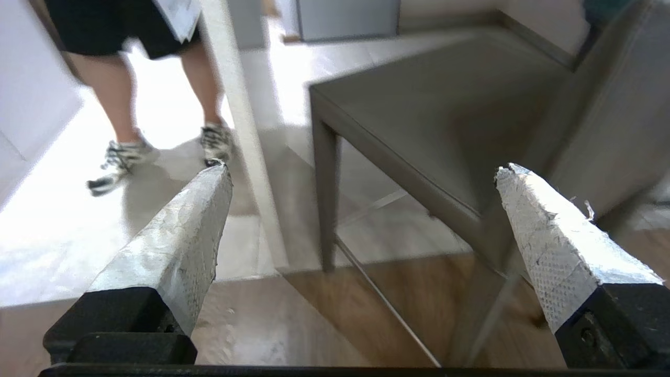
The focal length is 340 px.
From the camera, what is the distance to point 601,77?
208 millimetres

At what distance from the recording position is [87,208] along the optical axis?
1.174 meters

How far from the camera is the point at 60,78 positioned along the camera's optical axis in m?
1.535

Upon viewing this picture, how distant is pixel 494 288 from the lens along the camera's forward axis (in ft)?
1.227

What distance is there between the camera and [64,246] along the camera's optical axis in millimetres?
1059

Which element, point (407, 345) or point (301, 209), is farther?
point (301, 209)

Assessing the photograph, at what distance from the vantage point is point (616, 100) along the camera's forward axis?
22.3 cm

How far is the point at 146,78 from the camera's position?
189.4cm

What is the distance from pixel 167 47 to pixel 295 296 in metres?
0.828

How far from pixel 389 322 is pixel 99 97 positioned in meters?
1.169

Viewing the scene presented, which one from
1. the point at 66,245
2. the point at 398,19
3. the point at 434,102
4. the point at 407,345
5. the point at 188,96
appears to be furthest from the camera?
the point at 398,19

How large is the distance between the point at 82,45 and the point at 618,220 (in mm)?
1354

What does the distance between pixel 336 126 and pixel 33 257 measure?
3.612 ft

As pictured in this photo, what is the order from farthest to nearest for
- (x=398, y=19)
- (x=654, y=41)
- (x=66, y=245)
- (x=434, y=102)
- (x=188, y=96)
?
1. (x=398, y=19)
2. (x=188, y=96)
3. (x=66, y=245)
4. (x=434, y=102)
5. (x=654, y=41)

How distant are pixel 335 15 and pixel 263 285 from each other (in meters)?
1.772

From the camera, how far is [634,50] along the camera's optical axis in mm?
196

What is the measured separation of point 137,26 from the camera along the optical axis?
0.968m

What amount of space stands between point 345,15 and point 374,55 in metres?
0.335

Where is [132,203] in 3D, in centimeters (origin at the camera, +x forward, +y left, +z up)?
(118.2, 70.9, -3.6)

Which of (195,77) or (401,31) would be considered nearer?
(195,77)

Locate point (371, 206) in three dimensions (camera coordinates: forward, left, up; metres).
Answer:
(1.132, -0.118, -0.041)

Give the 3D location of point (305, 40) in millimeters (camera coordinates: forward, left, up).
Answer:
(2172, 191, 978)

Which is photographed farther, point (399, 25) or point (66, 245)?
point (399, 25)
